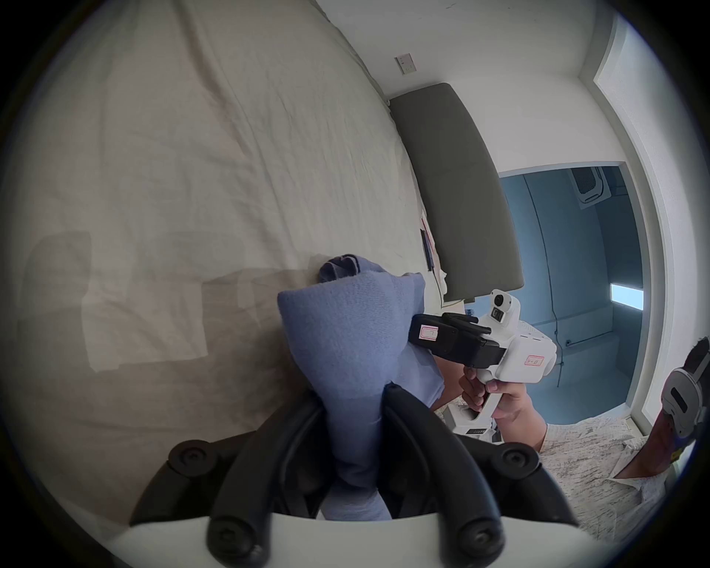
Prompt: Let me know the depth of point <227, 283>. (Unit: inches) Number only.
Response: 3.4

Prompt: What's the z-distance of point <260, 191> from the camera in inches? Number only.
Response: 4.4

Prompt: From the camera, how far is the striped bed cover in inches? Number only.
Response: Not in frame.

